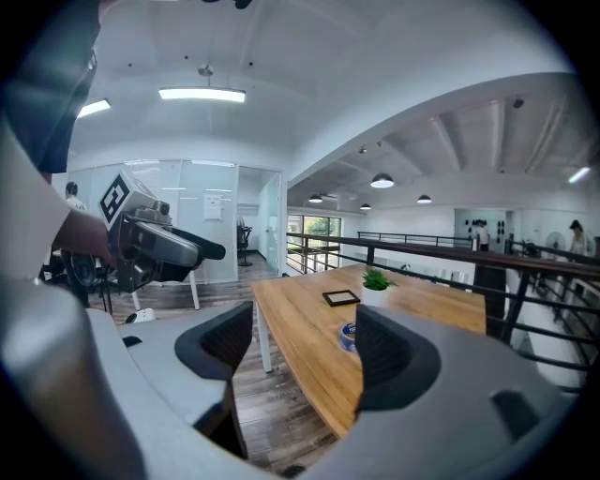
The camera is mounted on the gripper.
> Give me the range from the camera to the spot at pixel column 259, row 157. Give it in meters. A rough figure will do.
2.6 m
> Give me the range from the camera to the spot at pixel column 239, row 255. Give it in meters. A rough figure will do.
4.3 m
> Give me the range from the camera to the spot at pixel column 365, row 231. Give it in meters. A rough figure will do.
7.1 m
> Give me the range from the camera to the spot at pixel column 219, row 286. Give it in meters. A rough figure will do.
2.4 m
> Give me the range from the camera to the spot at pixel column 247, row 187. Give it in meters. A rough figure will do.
4.2 m
